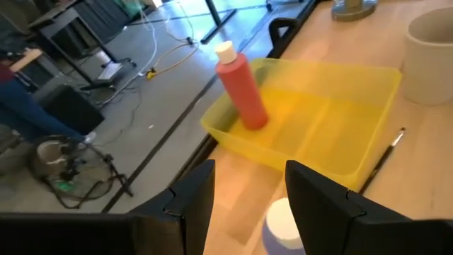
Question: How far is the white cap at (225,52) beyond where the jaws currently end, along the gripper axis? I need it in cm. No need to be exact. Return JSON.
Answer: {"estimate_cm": 25}

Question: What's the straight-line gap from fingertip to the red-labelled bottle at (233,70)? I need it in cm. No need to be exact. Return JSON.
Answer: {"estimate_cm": 25}

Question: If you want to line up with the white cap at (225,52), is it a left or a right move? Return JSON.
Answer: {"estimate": "left"}

